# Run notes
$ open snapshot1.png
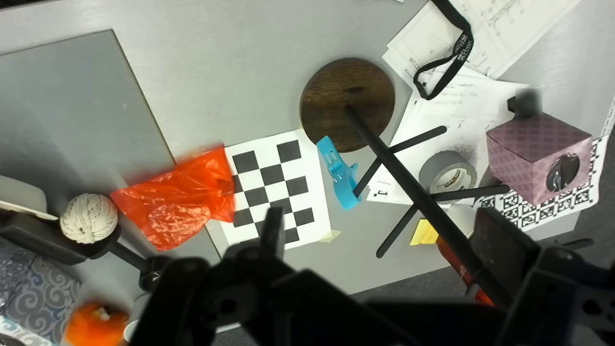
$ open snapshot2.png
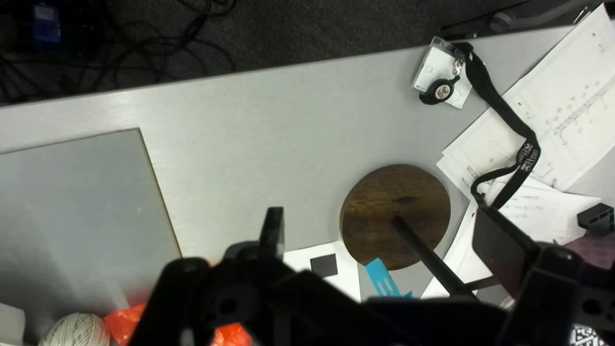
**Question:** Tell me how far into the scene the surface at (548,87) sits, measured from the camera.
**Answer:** 19.3 inches

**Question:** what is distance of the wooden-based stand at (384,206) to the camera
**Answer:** 19.7 inches

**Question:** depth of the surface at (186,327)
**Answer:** 3.3 inches

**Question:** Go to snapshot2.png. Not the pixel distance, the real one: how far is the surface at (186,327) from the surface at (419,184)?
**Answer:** 17.9 inches

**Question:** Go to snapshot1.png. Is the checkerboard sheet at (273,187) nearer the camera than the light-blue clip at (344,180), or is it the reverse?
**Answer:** the light-blue clip

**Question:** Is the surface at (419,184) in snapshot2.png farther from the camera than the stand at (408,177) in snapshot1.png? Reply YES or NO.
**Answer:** YES

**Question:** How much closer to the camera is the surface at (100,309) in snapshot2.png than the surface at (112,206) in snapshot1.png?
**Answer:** 4.1 inches

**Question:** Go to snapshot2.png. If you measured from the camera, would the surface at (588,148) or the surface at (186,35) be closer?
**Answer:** the surface at (588,148)

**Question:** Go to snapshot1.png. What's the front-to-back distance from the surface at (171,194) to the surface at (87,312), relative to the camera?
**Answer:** 5.5 inches

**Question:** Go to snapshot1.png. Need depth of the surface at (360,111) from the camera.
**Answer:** 23.9 inches

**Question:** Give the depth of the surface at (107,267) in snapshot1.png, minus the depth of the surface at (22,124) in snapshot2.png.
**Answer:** 12.1 inches

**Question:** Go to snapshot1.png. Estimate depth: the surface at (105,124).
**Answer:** 21.6 inches

